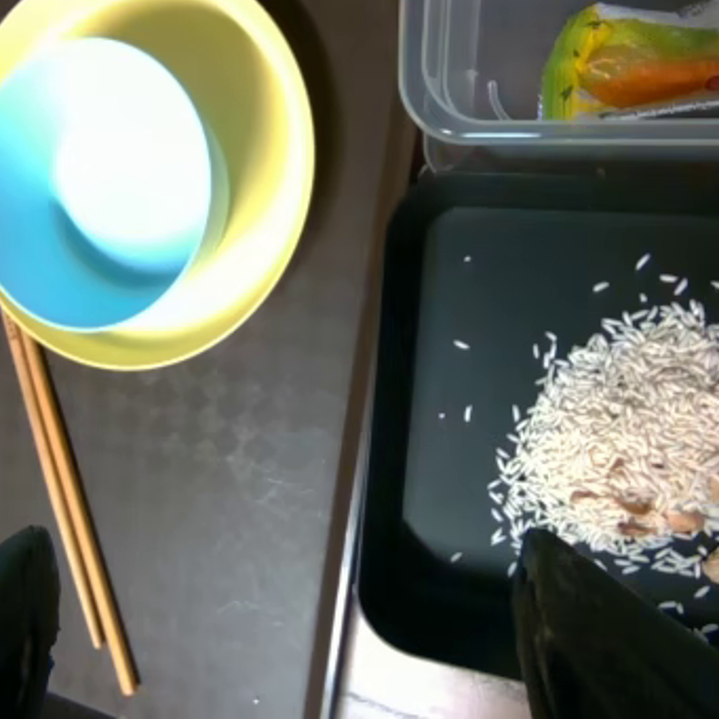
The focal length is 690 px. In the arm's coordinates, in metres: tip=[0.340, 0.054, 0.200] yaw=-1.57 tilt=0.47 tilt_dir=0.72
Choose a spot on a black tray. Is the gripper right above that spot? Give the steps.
Black tray: at (553, 235)
Spot straight below the gripper: (436, 382)
Error right in the picture ≈ 0.044 m
Error up in the picture ≈ 0.062 m
Picture right, in the arm's axes = (cos(yaw), sin(yaw)) = (cos(-1.57), sin(-1.57)) = (0.001, -1.000)
Picture up, in the arm's axes = (-sin(yaw), cos(yaw)) = (1.000, 0.001)
Move = error right * picture right + error up * picture up = 0.044 * (0.001, -1.000) + 0.062 * (1.000, 0.001) = (0.062, -0.044) m
Target = tip + move = (0.340, 0.054) + (0.062, -0.044) = (0.402, 0.010) m
Distance to move = sqrt(0.062^2 + (-0.044)^2) = 0.076 m
Lined up (within 0.02 m)? 0.076 >= 0.02, so no
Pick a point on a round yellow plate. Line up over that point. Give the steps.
Round yellow plate: at (165, 5)
Spot straight below the gripper: (436, 382)
Error right in the picture ≈ -0.121 m
Error up in the picture ≈ 0.165 m
Picture right, in the arm's axes = (cos(yaw), sin(yaw)) = (cos(-1.57), sin(-1.57)) = (0.001, -1.000)
Picture up, in the arm's axes = (-sin(yaw), cos(yaw)) = (1.000, 0.001)
Move = error right * picture right + error up * picture up = -0.121 * (0.001, -1.000) + 0.165 * (1.000, 0.001) = (0.165, 0.121) m
Target = tip + move = (0.340, 0.054) + (0.165, 0.121) = (0.505, 0.175) m
Distance to move = sqrt(0.165^2 + 0.121^2) = 0.205 m
Lined up to begin with (within 0.02 m)? 0.205 >= 0.02, so no
